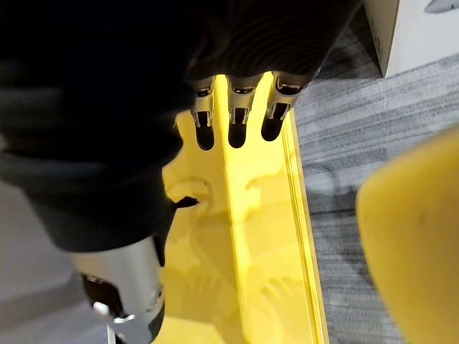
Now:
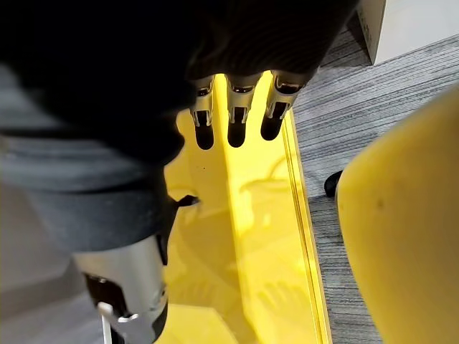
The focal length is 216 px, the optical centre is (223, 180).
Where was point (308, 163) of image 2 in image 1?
[314, 177]
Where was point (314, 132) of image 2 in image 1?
[320, 146]
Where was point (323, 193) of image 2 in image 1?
[328, 209]
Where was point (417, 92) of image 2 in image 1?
[430, 108]
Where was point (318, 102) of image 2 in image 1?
[325, 114]
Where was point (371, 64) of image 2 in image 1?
[382, 76]
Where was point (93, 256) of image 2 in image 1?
on the gripper
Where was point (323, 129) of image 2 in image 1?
[330, 143]
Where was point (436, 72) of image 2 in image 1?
[451, 86]
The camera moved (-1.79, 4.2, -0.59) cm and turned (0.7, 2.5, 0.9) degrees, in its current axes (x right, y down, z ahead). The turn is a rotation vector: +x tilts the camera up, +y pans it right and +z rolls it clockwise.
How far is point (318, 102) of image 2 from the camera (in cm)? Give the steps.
Same point in image 1: (325, 114)
Lens distortion: small
With the camera's turn undone = (325, 114) rotated by (-0.7, -2.5, -0.9) degrees = (312, 117)
Shift in y = 117 − 102 = 15 px
Pixels from centre = 117 − 180 = -63 px
Depth = (focal length × move down − pixels from centre × move ahead) ÷ shift = (216 × 4.2 − (-63) × (-0.59)) ÷ 15 = (907.2 − 37.17) ÷ 15 = 870.03 ÷ 15 = 58.0 cm
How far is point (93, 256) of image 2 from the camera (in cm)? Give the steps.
Same point in image 1: it moves with the camera, so can't triangulate
Depth by eye ≈ 5.5 cm
